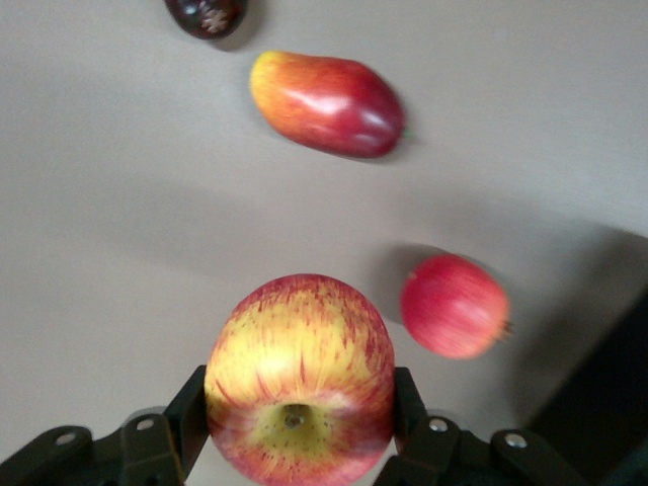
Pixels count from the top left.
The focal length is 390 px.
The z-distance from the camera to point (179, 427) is 118 mm.
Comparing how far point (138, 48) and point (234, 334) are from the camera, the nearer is point (234, 334).
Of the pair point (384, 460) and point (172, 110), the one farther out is point (384, 460).
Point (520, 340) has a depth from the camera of 345 mm.
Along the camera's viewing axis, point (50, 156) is 359 mm out.
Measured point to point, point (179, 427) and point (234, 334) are 31 mm apart.
